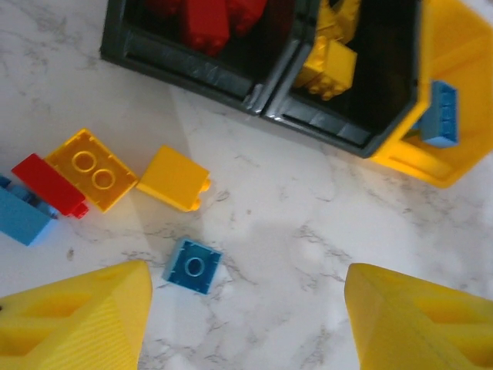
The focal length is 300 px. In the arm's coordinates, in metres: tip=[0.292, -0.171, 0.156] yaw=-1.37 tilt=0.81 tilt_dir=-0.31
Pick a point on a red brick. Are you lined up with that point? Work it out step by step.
Red brick: at (48, 185)
Where the gripper would land if it went straight down: (158, 251)
Gap right in the image: about -0.070 m
Gap up in the image: about 0.040 m
Image right, in the arm's axes = (cos(yaw), sin(yaw)) = (cos(-1.37), sin(-1.37)) = (0.199, -0.980)
Image up, in the arm's axes = (-sin(yaw), cos(yaw)) = (0.980, 0.199)
Move = gap right * image right + gap up * image up = -0.070 * (0.199, -0.980) + 0.040 * (0.980, 0.199) = (0.025, 0.077) m
Target = tip + move = (0.292, -0.171) + (0.025, 0.077) = (0.317, -0.094) m
Length of the move = sqrt(0.025^2 + 0.077^2) = 0.081 m
Lined up (within 0.02 m)? 0.081 >= 0.02, so no
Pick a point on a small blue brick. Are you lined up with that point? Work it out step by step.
Small blue brick: at (192, 266)
Where the gripper would land if it went straight down: (158, 251)
Gap right in the image: about 0.021 m
Gap up in the image: about -0.009 m
Image right, in the arm's axes = (cos(yaw), sin(yaw)) = (cos(-1.37), sin(-1.37)) = (0.199, -0.980)
Image up, in the arm's axes = (-sin(yaw), cos(yaw)) = (0.980, 0.199)
Move = gap right * image right + gap up * image up = 0.021 * (0.199, -0.980) + (-0.009) * (0.980, 0.199) = (-0.005, -0.022) m
Target = tip + move = (0.292, -0.171) + (-0.005, -0.022) = (0.287, -0.193) m
Length of the move = sqrt((-0.005)^2 + (-0.022)^2) = 0.023 m
Lined up (within 0.02 m)? 0.023 >= 0.02, so no
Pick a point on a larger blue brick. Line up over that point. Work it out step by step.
Larger blue brick: at (21, 217)
Where the gripper would land if it went straight down: (158, 251)
Gap right in the image: about -0.082 m
Gap up in the image: about 0.021 m
Image right, in the arm's axes = (cos(yaw), sin(yaw)) = (cos(-1.37), sin(-1.37)) = (0.199, -0.980)
Image up, in the arm's axes = (-sin(yaw), cos(yaw)) = (0.980, 0.199)
Move = gap right * image right + gap up * image up = -0.082 * (0.199, -0.980) + 0.021 * (0.980, 0.199) = (0.004, 0.085) m
Target = tip + move = (0.292, -0.171) + (0.004, 0.085) = (0.296, -0.086) m
Length of the move = sqrt(0.004^2 + 0.085^2) = 0.085 m
Lined up to begin with (within 0.02 m)? 0.085 >= 0.02, so no
